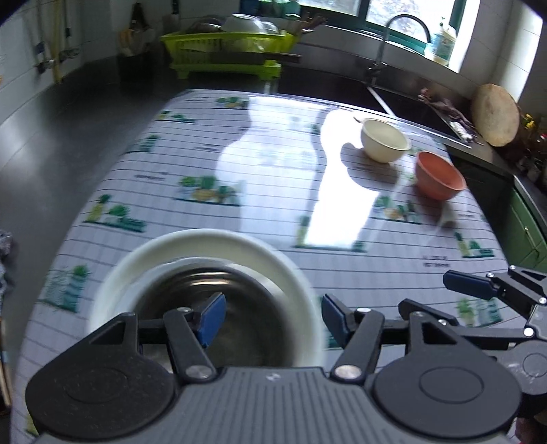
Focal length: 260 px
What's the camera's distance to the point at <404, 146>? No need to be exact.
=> 0.46 meters.
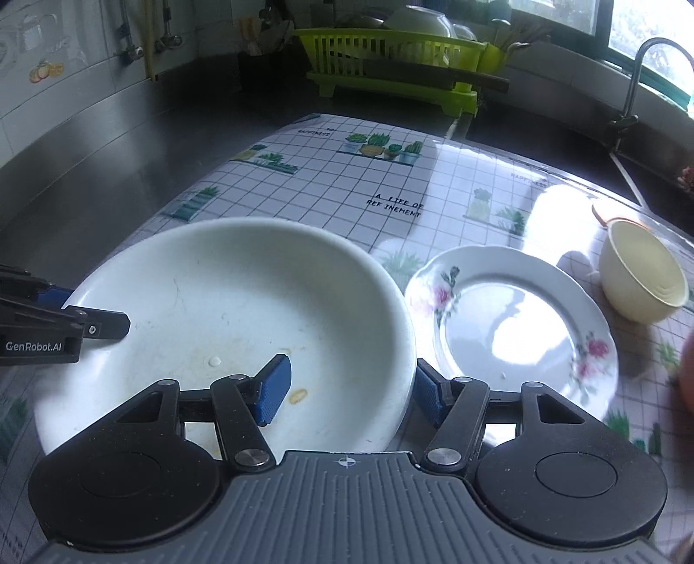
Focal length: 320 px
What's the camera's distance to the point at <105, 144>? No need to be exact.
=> 0.59 meters.
